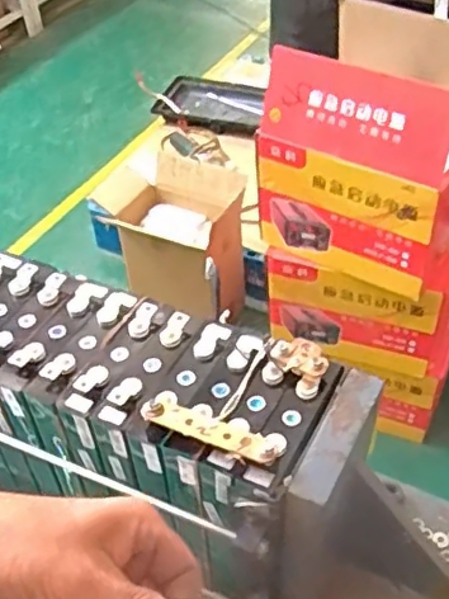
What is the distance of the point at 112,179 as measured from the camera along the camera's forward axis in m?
2.084

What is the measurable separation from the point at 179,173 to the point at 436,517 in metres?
1.324

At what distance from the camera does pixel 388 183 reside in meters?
1.197

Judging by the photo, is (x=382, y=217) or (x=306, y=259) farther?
(x=306, y=259)

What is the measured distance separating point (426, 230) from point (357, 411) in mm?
750

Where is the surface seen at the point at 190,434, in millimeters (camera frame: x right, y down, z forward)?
(-24, 98, 508)

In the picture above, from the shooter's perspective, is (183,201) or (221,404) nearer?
(221,404)

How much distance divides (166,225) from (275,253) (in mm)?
501

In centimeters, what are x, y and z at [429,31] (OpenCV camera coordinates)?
(36.4, -47.3, 127.3)

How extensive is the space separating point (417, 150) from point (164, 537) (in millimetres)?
928

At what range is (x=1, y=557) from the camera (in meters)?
0.345

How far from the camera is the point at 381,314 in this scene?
55.67 inches

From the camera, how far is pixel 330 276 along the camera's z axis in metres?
1.398

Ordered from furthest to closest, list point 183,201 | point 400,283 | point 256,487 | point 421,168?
1. point 183,201
2. point 400,283
3. point 421,168
4. point 256,487

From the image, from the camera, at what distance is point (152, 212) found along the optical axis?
1851 mm

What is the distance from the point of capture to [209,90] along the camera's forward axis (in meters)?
2.570

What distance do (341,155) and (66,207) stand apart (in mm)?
1381

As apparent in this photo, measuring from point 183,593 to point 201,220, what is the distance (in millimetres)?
1507

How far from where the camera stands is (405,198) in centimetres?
118.9

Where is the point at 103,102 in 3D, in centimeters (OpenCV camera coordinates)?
(-46.4, -75.8, 285.8)

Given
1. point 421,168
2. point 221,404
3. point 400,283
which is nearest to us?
point 221,404

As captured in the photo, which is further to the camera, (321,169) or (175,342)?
(321,169)

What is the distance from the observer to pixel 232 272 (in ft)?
6.130
